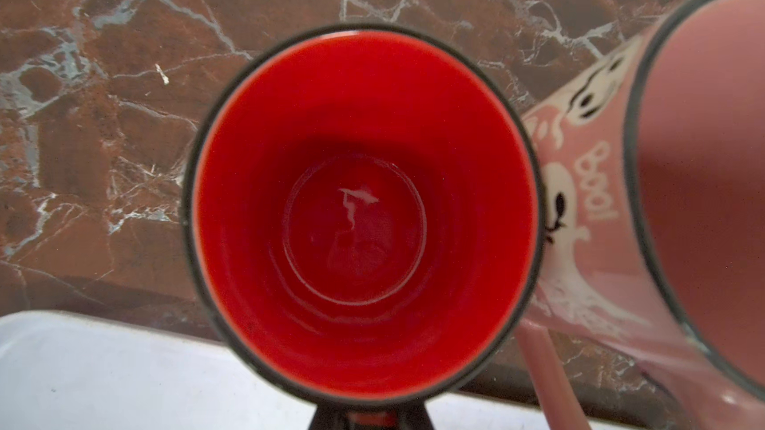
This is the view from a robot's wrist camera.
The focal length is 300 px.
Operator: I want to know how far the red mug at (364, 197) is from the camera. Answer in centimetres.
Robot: 14.2
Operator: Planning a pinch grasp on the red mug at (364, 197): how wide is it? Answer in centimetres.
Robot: 8.2
